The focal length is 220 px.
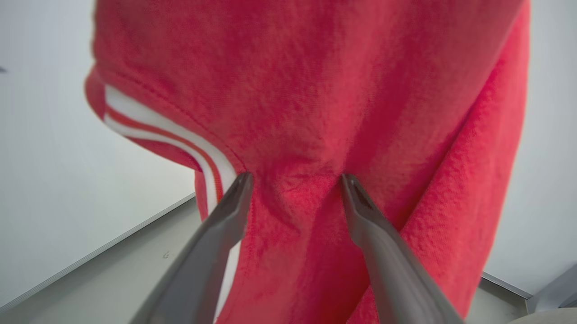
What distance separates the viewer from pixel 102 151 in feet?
1.468

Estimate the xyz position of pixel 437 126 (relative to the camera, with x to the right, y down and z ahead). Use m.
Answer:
(0.062, -0.015, 0.090)

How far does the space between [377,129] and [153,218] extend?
69.2cm

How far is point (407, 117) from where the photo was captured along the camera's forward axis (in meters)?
0.093

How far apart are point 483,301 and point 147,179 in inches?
36.75

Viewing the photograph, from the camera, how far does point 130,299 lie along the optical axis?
1.631 ft

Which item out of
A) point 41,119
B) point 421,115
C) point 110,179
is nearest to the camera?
point 421,115

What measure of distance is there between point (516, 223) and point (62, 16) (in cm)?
95.2

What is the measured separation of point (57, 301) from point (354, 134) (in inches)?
29.45

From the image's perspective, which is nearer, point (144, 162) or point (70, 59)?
point (70, 59)

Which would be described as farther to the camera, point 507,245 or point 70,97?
point 507,245

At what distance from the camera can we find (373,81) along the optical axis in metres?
0.092

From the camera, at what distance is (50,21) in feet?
1.053

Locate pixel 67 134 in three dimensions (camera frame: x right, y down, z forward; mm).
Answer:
(-403, -50, 388)

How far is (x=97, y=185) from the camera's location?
0.464m

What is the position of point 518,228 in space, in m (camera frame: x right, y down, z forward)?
(0.513, 0.150, 0.468)

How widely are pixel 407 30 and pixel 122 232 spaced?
0.712 meters

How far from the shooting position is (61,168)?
0.401 m

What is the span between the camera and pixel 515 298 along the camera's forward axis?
55.9 cm

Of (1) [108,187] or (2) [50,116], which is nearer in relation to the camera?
(2) [50,116]

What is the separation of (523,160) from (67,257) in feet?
3.255

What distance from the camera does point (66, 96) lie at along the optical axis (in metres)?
0.368

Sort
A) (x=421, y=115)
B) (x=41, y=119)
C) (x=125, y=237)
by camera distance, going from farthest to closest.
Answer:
(x=125, y=237) → (x=41, y=119) → (x=421, y=115)
